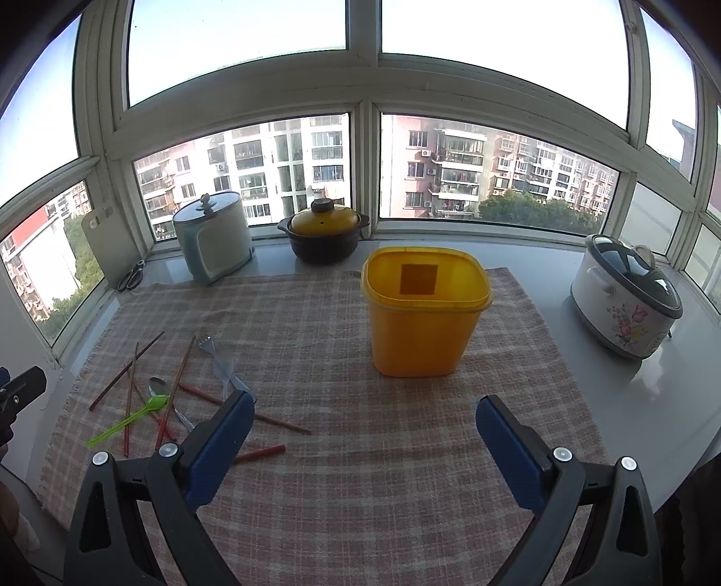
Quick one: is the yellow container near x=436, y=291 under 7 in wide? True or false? True.
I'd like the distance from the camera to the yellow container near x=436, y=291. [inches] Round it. 15 in.
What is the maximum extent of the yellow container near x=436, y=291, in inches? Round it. 7 in.
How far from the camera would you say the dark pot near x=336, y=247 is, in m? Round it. 0.55 m.
